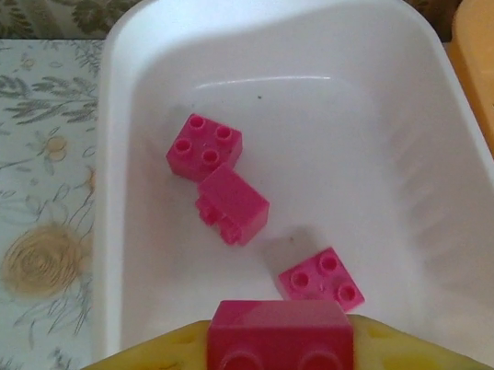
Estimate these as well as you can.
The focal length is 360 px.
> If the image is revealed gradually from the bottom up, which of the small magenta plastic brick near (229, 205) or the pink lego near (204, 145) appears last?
The pink lego
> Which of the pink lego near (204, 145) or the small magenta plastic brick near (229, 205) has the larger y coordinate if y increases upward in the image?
The pink lego
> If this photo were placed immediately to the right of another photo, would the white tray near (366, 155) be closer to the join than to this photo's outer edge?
No
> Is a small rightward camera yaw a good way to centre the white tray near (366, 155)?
Yes
